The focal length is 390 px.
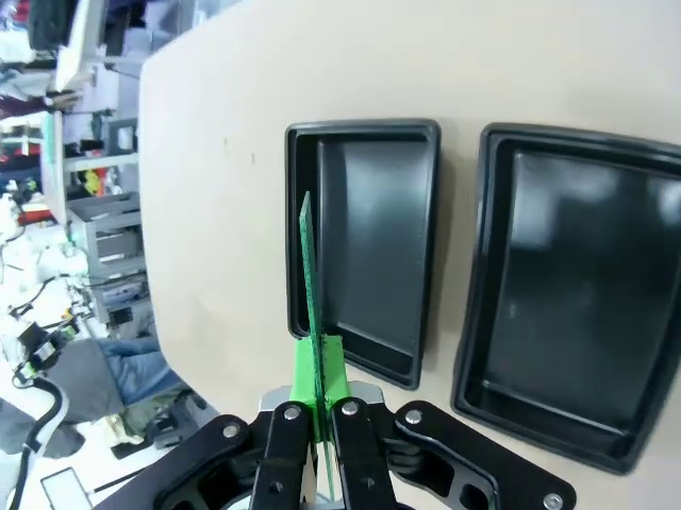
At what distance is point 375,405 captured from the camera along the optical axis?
0.110 metres

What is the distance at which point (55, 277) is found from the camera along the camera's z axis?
1.720m

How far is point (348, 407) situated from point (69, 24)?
174.0 centimetres

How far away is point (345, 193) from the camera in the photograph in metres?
0.311

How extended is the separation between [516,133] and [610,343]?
137 millimetres

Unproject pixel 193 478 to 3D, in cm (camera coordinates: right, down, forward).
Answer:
(-3.8, 5.4, 8.2)

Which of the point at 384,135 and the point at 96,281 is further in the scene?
the point at 96,281

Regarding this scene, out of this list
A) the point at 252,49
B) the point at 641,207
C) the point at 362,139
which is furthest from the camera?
the point at 252,49

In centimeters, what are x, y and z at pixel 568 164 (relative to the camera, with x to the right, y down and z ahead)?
(13.2, -5.8, 19.2)

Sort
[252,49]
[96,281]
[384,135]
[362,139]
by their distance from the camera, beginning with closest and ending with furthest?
[384,135], [362,139], [252,49], [96,281]

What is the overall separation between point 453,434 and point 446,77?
0.224m

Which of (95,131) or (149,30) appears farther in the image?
(95,131)

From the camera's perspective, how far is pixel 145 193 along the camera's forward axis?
614 mm

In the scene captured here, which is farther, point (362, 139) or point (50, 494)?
point (50, 494)

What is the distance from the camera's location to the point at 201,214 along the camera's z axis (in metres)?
0.481

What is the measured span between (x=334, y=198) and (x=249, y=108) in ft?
0.497

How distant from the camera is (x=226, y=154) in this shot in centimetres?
41.9

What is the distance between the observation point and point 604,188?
18.0 centimetres

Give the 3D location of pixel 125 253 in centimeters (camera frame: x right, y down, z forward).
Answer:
(-129.3, -6.4, 205.7)

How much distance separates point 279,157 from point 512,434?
30.8cm

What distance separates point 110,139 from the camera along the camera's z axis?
2400 mm

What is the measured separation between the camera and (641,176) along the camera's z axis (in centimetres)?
16.4

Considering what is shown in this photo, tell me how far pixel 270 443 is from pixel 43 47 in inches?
69.05
